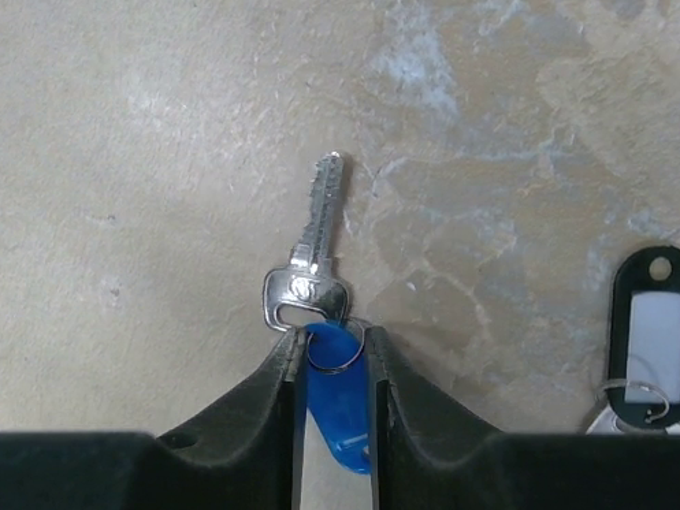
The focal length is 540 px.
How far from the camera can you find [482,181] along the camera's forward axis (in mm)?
142

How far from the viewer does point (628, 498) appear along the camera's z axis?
3.1 cm

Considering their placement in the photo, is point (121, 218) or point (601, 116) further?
point (121, 218)

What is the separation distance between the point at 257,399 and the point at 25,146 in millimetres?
120

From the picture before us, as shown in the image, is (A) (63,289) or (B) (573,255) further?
(A) (63,289)

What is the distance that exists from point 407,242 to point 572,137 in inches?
1.95

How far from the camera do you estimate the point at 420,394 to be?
9.3 cm

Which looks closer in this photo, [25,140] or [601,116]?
[601,116]

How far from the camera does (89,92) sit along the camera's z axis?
0.155 metres

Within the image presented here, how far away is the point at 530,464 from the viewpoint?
0.032 meters

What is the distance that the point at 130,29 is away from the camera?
0.151m

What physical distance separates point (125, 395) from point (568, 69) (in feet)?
0.518

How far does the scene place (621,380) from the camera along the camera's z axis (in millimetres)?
137

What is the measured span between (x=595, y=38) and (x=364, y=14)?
2.26 inches

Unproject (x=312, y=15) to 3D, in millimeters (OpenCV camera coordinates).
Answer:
(-7, -62, 143)

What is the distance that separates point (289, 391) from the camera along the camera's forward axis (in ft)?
0.322

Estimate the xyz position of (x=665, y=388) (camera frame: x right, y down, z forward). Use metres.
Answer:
(0.085, 0.035, 0.138)

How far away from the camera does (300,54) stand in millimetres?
144

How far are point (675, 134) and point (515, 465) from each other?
0.430 ft

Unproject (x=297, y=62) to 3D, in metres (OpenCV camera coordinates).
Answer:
(-0.011, -0.051, 0.145)
